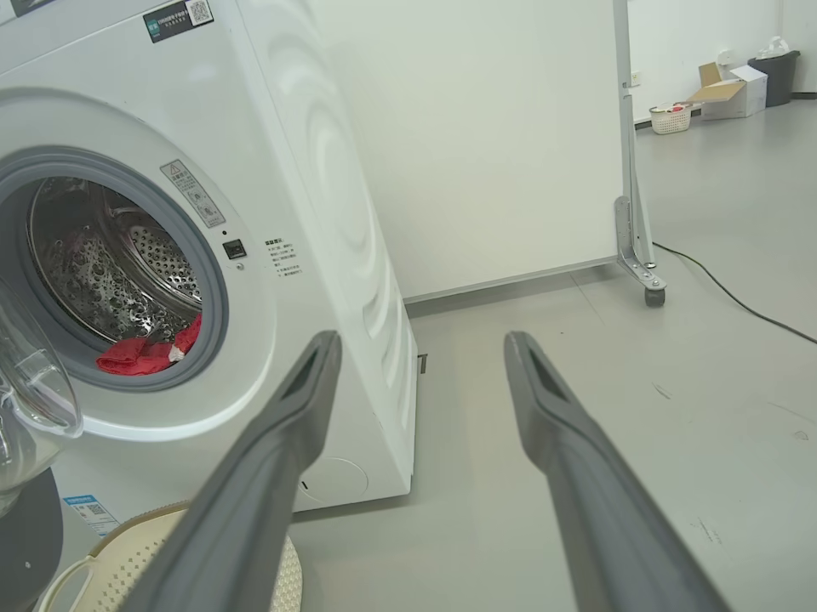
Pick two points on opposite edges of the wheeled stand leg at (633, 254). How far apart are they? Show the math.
Physical size ~ 24.4 cm
Edges: (615, 211), (656, 306)
Apparent size = sqrt((656 - 615)**2 + (306 - 211)**2) = 103 px
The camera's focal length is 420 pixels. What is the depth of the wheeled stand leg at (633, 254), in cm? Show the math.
Distance from the camera = focal length * physical size / apparent size = 420 * 24.4 / 103 = 99.5 cm
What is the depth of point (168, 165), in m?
0.44
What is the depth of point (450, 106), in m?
0.88
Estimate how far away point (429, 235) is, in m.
1.02
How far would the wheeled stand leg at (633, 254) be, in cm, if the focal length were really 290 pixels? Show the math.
Distance from the camera = focal length * physical size / apparent size = 290 * 24.4 / 103 = 68.7 cm
